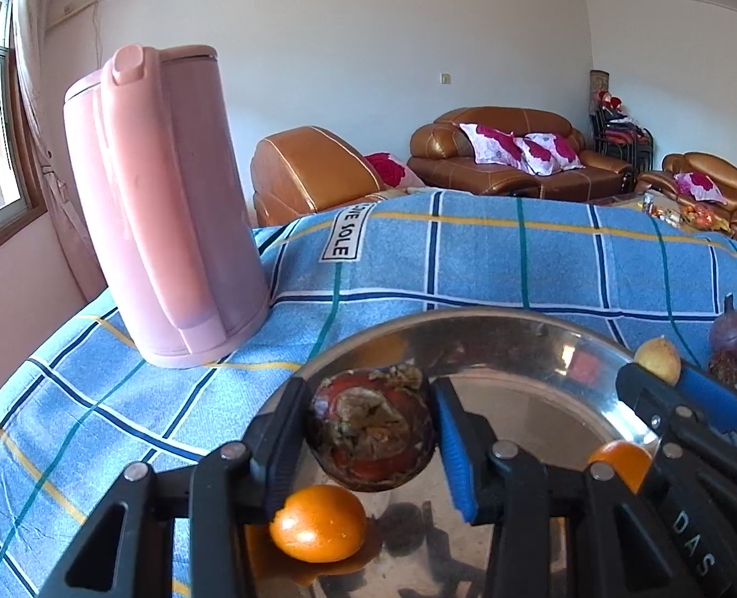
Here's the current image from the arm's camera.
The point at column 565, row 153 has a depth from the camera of 2.30 meters.
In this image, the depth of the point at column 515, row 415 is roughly 0.17 meters.
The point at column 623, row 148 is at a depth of 2.58 meters.
